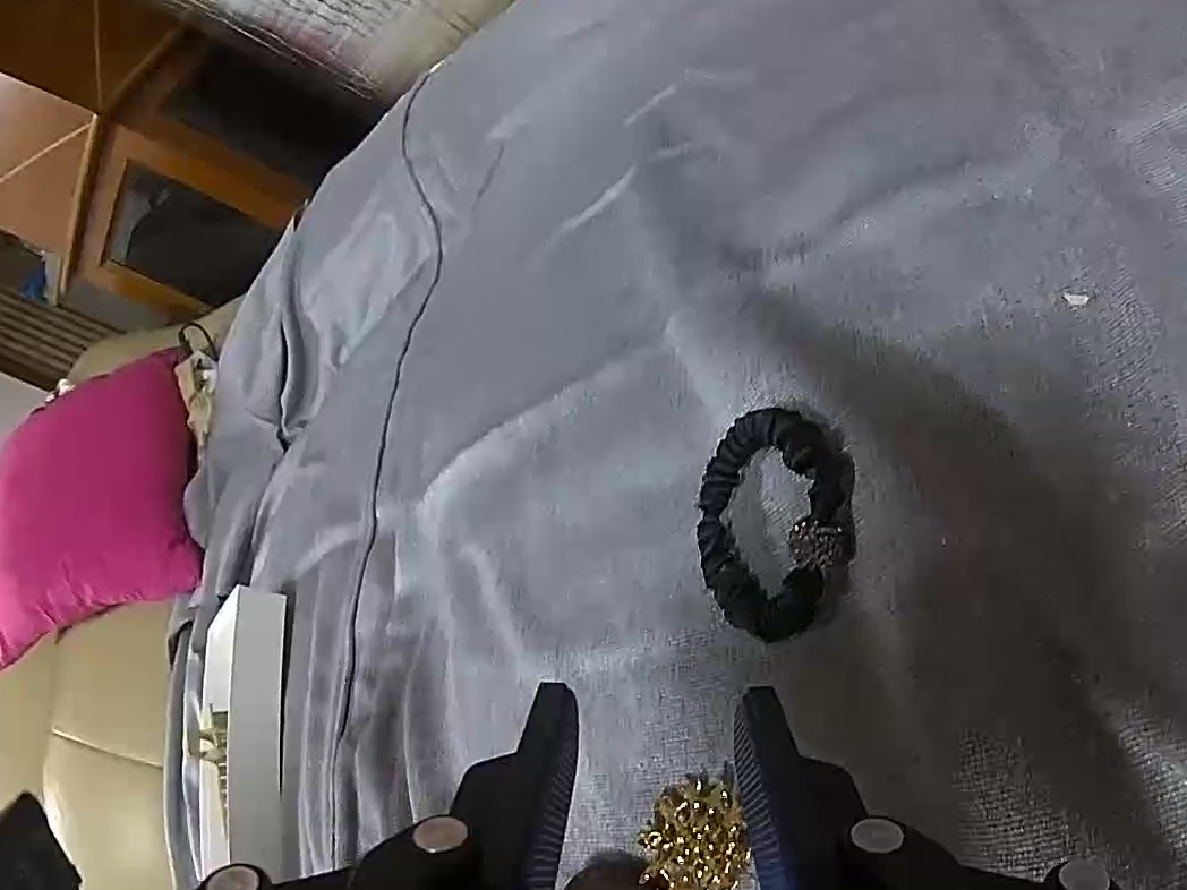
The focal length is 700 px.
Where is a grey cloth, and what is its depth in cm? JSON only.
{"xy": [1065, 128], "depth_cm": 15.3}
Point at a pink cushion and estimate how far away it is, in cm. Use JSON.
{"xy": [83, 527], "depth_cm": 64.1}
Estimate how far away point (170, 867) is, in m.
0.632
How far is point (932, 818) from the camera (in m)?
0.130
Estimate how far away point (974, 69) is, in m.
0.180
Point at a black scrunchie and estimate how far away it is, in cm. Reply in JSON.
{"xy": [819, 537], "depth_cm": 16.0}
